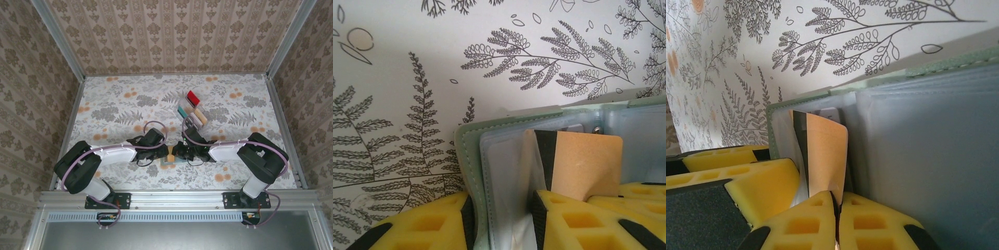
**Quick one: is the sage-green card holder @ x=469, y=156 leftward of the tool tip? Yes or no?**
Yes.

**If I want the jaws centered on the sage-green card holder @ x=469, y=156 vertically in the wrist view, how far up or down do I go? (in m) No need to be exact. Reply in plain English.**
0.02 meters up in the tool frame.

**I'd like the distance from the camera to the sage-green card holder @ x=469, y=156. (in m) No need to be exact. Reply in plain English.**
It's roughly 0.09 meters from the lens.

